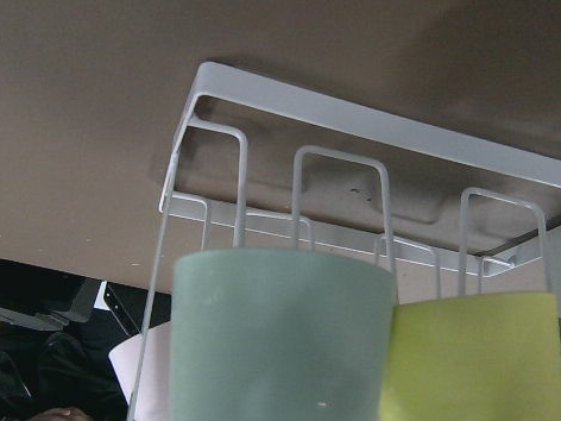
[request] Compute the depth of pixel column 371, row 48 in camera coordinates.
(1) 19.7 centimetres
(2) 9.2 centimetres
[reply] (1) 19.7 centimetres
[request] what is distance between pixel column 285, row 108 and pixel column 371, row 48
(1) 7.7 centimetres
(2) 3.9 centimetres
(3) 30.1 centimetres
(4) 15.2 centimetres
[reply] (2) 3.9 centimetres
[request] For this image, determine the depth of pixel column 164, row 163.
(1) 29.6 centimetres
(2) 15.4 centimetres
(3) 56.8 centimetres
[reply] (1) 29.6 centimetres
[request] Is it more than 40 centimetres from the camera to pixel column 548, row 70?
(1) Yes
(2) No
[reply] (2) No
